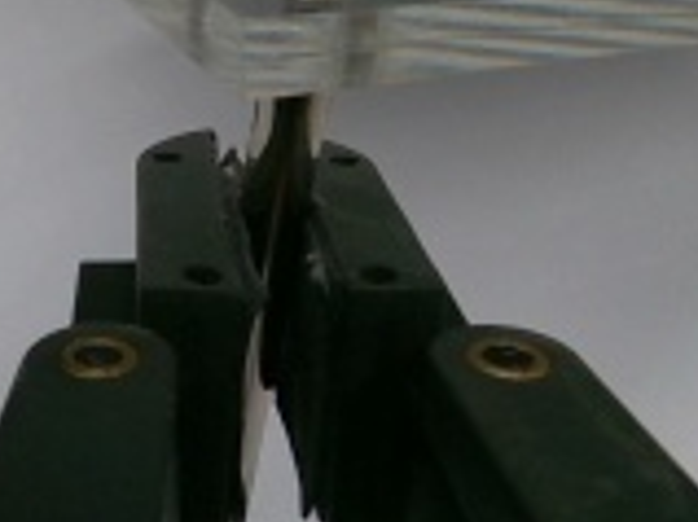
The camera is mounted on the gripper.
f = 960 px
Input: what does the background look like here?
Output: it's a plain, pale grey or whitish surface.
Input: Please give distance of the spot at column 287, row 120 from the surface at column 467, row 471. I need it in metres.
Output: about 0.040 m
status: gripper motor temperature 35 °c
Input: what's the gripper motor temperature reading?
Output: the gripper motor is at 35 °c.
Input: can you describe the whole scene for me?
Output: two dark jaws come up from the bottom of the view, with brass-coloured rings at their joints. a shiny, narrow piece sits between them, and a clear, ridged object is at the top. everything else is plain and pale, and the picture is a bit blurry.
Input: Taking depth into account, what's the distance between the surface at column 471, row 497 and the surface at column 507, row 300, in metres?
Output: about 0.146 m
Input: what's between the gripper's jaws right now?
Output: there's a narrow, shiny metal-looking piece between the jaws.
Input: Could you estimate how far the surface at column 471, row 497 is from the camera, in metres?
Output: about 0.070 m
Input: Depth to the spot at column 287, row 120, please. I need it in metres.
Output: about 0.095 m
